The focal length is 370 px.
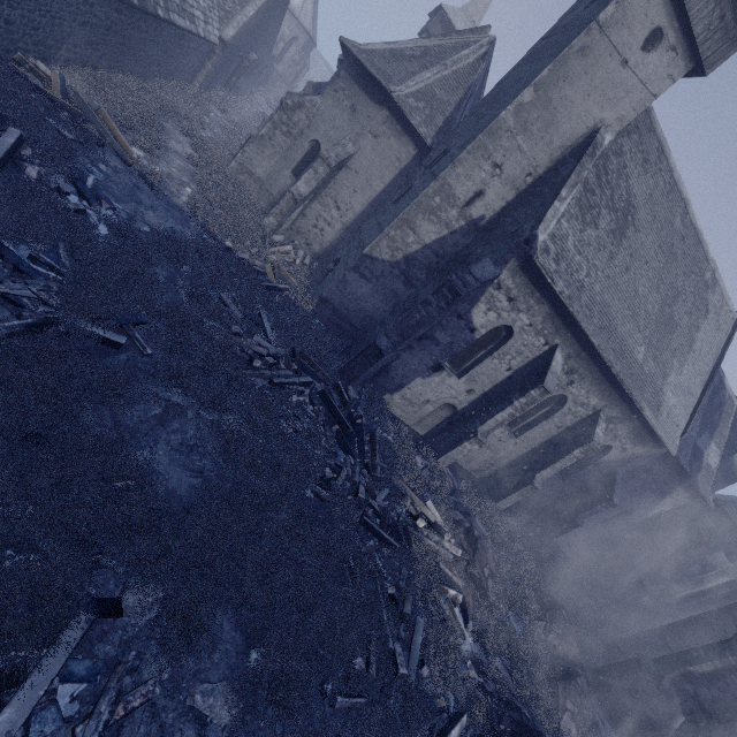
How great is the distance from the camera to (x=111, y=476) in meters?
5.30

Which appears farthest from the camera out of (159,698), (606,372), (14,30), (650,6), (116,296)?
(606,372)

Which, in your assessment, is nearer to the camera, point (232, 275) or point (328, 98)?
point (232, 275)

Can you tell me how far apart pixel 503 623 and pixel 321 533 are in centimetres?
699

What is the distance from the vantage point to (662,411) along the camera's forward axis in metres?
15.7

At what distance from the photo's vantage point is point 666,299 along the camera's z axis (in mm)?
14727

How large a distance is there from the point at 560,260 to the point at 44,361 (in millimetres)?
12675

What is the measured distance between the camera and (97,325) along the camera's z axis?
6617mm

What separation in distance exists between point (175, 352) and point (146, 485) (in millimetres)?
3155

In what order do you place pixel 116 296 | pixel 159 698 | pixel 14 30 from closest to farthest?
1. pixel 159 698
2. pixel 116 296
3. pixel 14 30

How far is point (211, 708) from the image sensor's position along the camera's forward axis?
4.64 meters

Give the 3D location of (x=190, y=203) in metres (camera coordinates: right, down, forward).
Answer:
(-5.80, -5.39, 12.02)

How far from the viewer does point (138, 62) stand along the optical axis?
14.7 m

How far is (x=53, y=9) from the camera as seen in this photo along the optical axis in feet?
31.2

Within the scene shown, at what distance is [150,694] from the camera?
13.8 ft

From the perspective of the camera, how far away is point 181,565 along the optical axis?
17.5 feet

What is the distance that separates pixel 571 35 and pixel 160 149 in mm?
13760

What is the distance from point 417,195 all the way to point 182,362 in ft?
30.4

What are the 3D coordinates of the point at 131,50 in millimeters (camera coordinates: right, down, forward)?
(-8785, -11820, 13680)

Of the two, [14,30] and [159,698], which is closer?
[159,698]

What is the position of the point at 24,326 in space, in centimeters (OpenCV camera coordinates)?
(-530, -65, 568)

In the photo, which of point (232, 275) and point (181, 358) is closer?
point (181, 358)

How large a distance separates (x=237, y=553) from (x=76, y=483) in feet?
8.13
